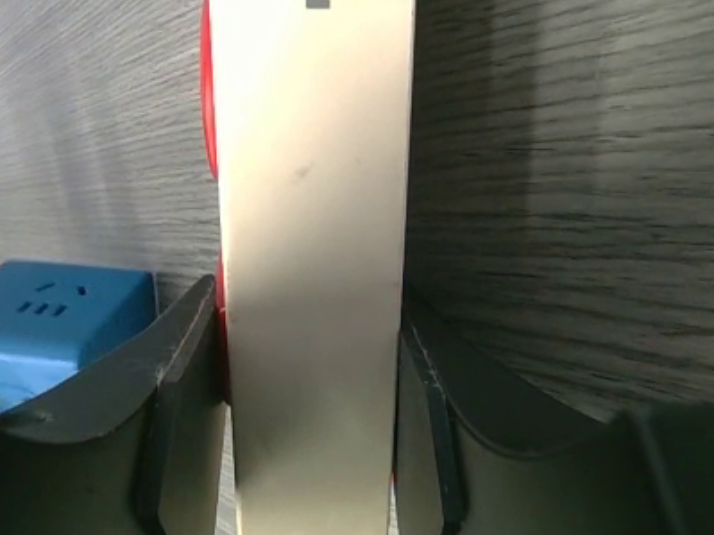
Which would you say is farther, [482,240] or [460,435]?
[482,240]

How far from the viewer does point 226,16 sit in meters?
0.094

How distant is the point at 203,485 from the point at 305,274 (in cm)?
3.7

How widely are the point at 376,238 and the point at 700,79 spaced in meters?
0.050

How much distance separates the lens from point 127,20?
22.2cm

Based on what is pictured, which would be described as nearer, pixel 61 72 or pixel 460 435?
pixel 460 435

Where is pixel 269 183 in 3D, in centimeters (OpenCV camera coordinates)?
(-1.3, -1.3, 10.3)

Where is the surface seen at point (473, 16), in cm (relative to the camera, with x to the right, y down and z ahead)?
(2.0, -4.4, 12.0)

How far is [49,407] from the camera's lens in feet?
0.256

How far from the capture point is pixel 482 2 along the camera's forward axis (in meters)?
0.118

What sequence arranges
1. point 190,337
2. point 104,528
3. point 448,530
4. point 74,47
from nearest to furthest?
1. point 104,528
2. point 448,530
3. point 190,337
4. point 74,47

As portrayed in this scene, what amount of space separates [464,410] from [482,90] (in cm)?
6.4

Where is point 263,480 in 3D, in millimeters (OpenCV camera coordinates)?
(-16, 37, 124)

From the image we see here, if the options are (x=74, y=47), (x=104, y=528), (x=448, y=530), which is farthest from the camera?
(x=74, y=47)

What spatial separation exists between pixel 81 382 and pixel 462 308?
0.078 m

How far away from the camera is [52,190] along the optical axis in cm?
32.8

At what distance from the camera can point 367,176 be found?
0.102m

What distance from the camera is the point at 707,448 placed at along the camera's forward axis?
0.121 feet

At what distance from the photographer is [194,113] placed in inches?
8.05

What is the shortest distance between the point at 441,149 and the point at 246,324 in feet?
0.169

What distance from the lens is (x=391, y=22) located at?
0.094m

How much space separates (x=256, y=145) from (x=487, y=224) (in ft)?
0.165

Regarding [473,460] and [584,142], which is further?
[584,142]
